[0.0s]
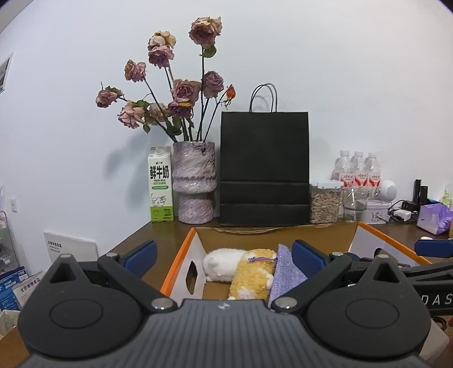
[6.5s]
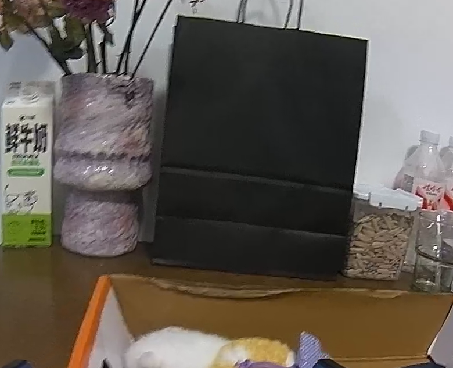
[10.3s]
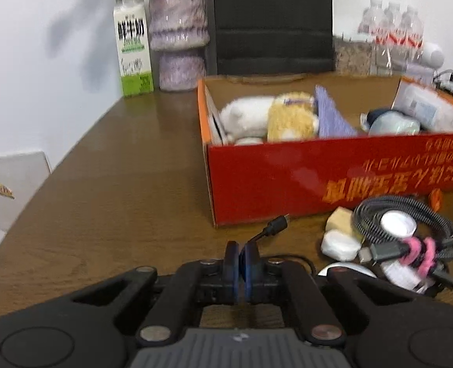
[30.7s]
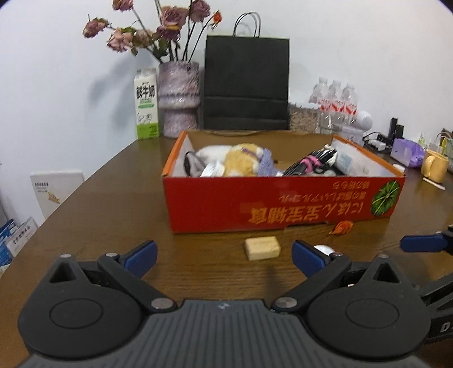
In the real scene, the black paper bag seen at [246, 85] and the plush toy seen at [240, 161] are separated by 0.376 metres, point to point.
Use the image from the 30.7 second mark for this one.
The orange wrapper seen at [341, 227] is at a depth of 0.224 metres.
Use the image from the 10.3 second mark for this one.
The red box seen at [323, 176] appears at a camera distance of 0.206 metres.
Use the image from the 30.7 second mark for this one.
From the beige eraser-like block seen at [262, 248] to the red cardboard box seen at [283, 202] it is 0.054 metres.
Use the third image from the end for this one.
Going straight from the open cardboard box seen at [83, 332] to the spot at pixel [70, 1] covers 0.350 metres.
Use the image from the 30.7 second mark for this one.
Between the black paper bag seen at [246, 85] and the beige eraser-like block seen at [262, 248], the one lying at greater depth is the black paper bag.
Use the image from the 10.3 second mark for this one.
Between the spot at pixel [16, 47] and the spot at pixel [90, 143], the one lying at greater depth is the spot at pixel [16, 47].
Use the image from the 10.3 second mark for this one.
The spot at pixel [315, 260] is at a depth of 0.192 metres.
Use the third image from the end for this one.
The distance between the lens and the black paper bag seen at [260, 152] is 0.546 metres.
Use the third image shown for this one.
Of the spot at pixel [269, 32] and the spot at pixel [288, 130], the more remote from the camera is the spot at pixel [269, 32].
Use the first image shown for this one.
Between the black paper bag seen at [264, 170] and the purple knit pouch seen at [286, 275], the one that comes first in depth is the purple knit pouch.
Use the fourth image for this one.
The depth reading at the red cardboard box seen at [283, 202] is 0.216 metres.
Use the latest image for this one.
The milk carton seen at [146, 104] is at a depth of 0.591 metres.
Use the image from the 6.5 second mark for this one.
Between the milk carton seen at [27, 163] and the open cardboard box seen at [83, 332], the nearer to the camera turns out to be the open cardboard box.
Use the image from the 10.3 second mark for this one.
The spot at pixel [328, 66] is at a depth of 0.575 metres.
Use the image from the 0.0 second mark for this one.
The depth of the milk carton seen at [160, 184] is 0.618 metres.
